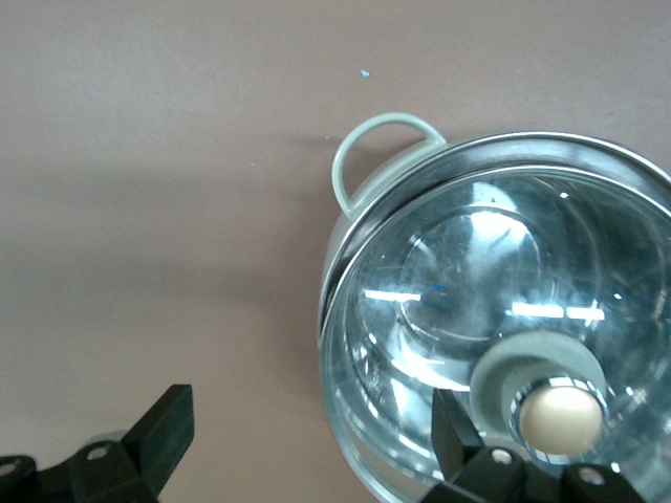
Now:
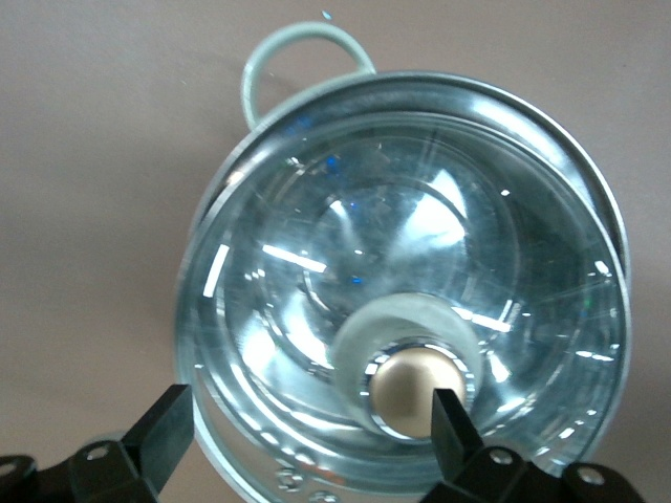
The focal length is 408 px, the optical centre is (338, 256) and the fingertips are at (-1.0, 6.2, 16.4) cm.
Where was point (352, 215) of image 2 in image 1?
[434, 249]
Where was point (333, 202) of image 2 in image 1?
[415, 242]
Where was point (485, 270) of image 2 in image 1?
[565, 267]
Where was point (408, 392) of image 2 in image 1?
[557, 426]
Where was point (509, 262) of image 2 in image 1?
[586, 256]
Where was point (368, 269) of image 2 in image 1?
[457, 293]
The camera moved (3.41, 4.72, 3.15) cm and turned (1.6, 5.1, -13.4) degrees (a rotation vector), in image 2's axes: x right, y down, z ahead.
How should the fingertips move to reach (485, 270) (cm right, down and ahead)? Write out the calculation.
Match in image 1: (565, 267)
Lens distortion: small
Corrected for the turn = (565, 267) rotated by (-1.6, -5.1, 13.4) degrees = (511, 324)
Parallax in y = 324 − 270 = 54 px
Pixels from centre = 324 − 256 = 68 px
Depth = (focal length × move down − pixels from centre × move ahead) / parallax = (408 × 4.72 − 68 × 3.15) / 54 = (1925.76 − 214.2) / 54 = 1711.56 / 54 = 31.7 cm
Right of the camera = (x − centre x) × depth / focal length = (485 − 338) × 31.7 / 408 = 11.4 cm
Down from the camera = (y − centre y) × depth / focal length = (270 − 256) × 31.7 / 408 = 1.1 cm
From the fingertips = (right, down, depth) − fingertips = (11.4, 1.1, 31.7) − (-1.0, 6.2, 16.4) = (12.4, -5.1, 15.3) cm
Would the fingertips close on that exact spot? no
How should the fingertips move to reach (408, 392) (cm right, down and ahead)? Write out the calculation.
Match in image 1: (557, 426)
Lens distortion: small
Corrected for the turn = (557, 426) rotated by (-1.6, -5.1, 13.4) degrees = (470, 474)
Parallax in y = 474 − 392 = 82 px
Pixels from centre = 474 − 256 = 218 px
Depth = (focal length × move down − pixels from centre × move ahead) / parallax = (408 × 4.72 − 218 × 3.15) / 82 = (1925.76 − 686.7) / 82 = 1239.06 / 82 = 15.1 cm
Right of the camera = (x − centre x) × depth / focal length = (408 − 338) × 15.1 / 408 = 2.6 cm
Down from the camera = (y − centre y) × depth / focal length = (392 − 256) × 15.1 / 408 = 5.0 cm
From the fingertips = (right, down, depth) − fingertips = (2.6, 5.0, 15.1) − (-1.0, 6.2, 16.4) = (3.6, -1.2, -1.3) cm
Would the fingertips close on that exact spot? maybe
